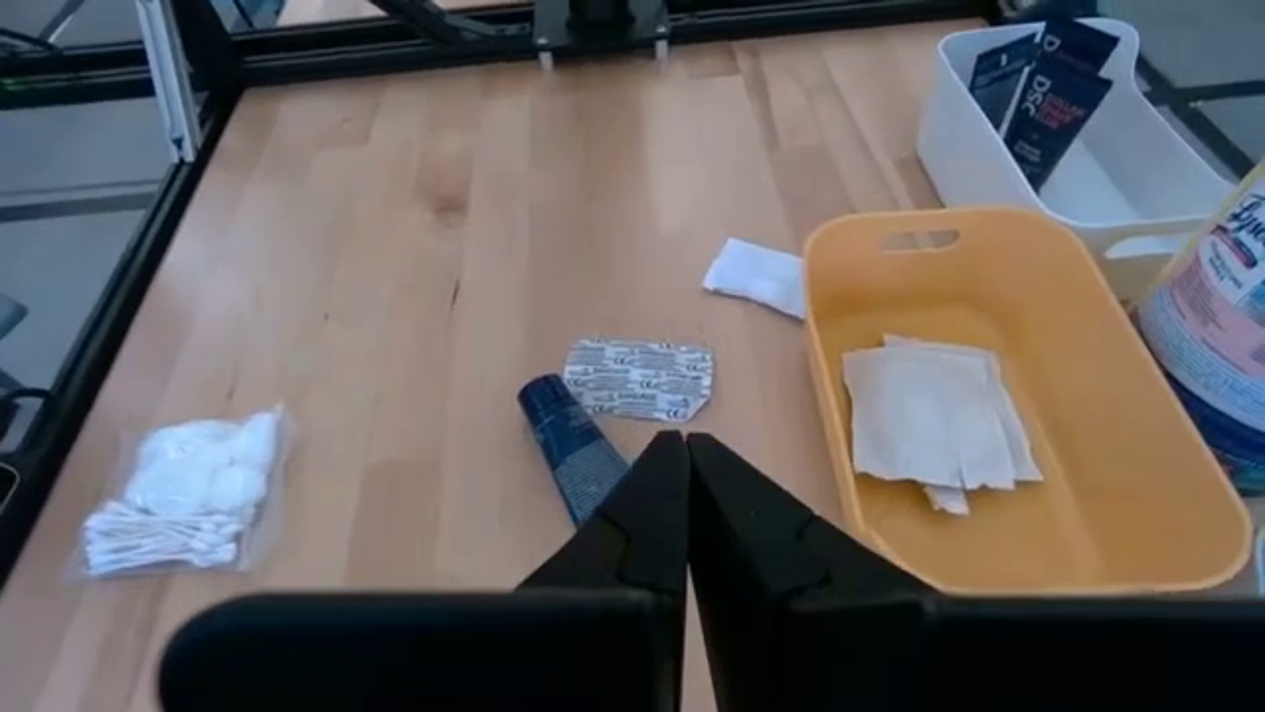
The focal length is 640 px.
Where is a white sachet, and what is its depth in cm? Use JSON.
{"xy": [754, 277], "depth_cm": 43.2}
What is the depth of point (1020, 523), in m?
0.32
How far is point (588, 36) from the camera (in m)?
0.58
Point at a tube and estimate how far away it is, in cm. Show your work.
Pixel: (574, 453)
Opposite edges: (543, 458), (601, 432)
Span in the image = √((601 − 543)² + (458 − 432)²) = 64 px
Real span ≈ 3.4 cm
Depth = focal length × real span / span in the image = 640 × 3.4 / 64 = 34.0 cm
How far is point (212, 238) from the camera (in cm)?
49.1
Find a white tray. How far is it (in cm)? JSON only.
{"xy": [1107, 178], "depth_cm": 46.4}
